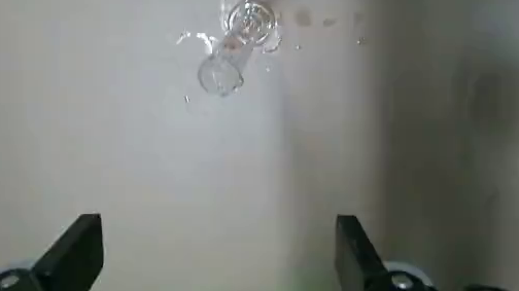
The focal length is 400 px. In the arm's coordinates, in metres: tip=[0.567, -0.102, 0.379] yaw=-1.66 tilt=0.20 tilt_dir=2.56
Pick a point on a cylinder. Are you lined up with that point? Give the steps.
Cylinder: pixel (233, 41)
Spot straight below the gripper: (269, 44)
Error right in the image ≈ -0.046 m
Error up in the image ≈ 0.003 m
Image right, in the arm's axes = (cos(yaw), sin(yaw)) = (cos(-1.66), sin(-1.66)) = (-0.089, -0.996)
Image up, in the arm's axes = (-sin(yaw), cos(yaw)) = (0.996, -0.089)
Move = error right × image right + error up × image up = -0.046 × (-0.089, -0.996) + 0.003 × (0.996, -0.089) = (0.007, 0.046) m
New position = tip + move = (0.567, -0.102) + (0.007, 0.046) = (0.574, -0.056) m
Distance to move = √(0.007² + 0.046²) = 0.047 m
Lined up (within 0.02 m)? 0.047 ≥ 0.02, so no
